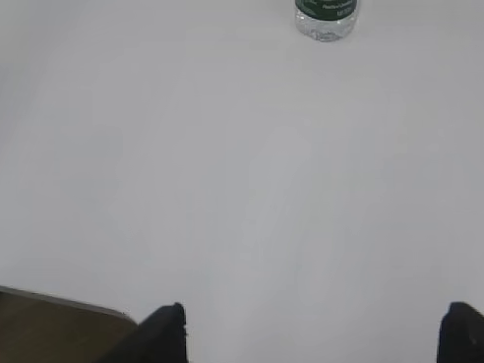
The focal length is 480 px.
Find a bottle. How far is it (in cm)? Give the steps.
Pixel: (326, 20)
Endpoints: (295, 21), (354, 21)
Size in the image = 354 - 295 = 59 px
True size ≈ 5.6 cm
Depth = focal length · true size / size in the image = 480 · 5.6 / 59 = 45.6 cm
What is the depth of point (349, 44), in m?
0.47
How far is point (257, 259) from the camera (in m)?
0.35
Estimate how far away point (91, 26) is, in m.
0.47
